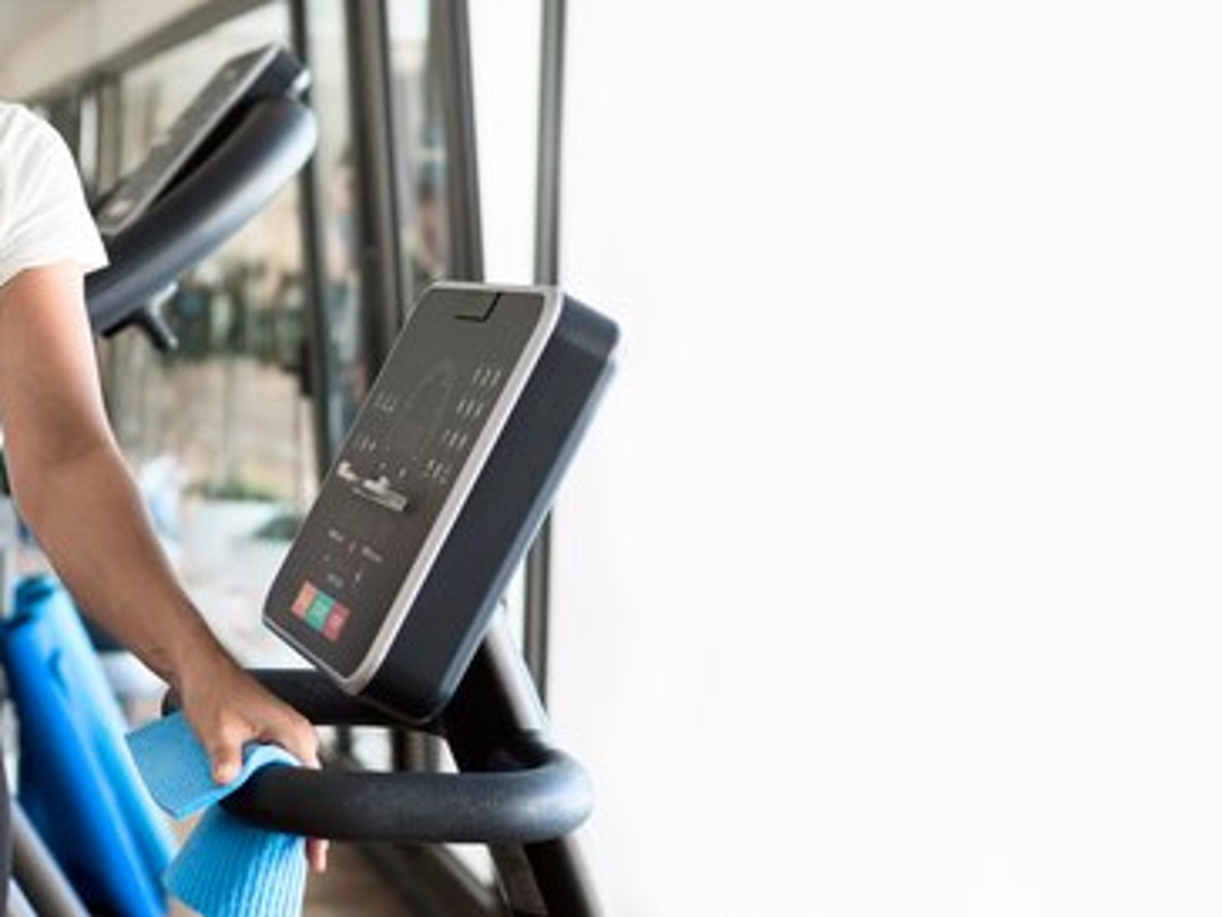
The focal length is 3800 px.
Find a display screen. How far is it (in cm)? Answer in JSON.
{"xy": [401, 468], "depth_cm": 309.4}
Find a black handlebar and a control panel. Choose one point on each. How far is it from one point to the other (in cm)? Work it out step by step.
Black handlebar: at (414, 797), depth ≈ 315.7 cm
Control panel: at (441, 488), depth ≈ 301.7 cm
Difference in the image plane ≈ 25.9 cm
Depth difference = 315.7 - 301.7 = 14.0 cm
Total distance = √(difference in the image plane² + depth difference²) = √(25.9² + 14.0²) = 29.4 cm
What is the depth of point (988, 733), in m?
4.416
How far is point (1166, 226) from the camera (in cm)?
396.2
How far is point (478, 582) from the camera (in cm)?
302.9
